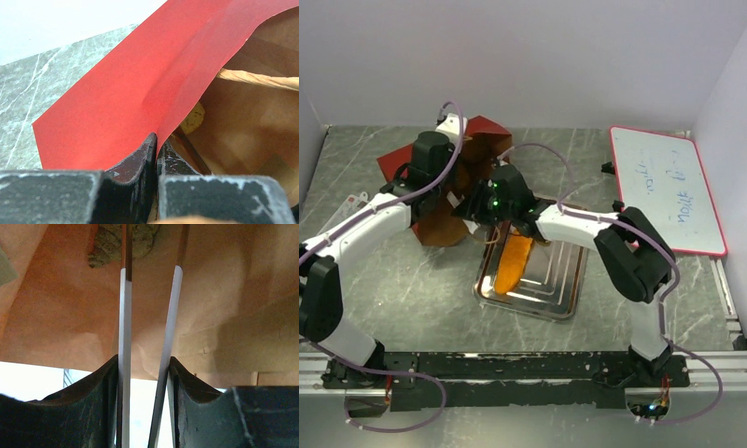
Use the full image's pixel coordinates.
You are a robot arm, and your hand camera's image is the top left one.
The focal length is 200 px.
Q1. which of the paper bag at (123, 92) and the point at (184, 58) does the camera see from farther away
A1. the paper bag at (123, 92)

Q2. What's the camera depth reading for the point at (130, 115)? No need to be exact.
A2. 210 mm

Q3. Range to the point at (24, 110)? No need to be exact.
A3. 457 mm

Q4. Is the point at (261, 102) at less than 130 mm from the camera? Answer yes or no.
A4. no

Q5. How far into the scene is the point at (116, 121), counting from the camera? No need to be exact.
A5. 218 mm

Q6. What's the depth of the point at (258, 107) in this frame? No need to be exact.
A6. 226 mm

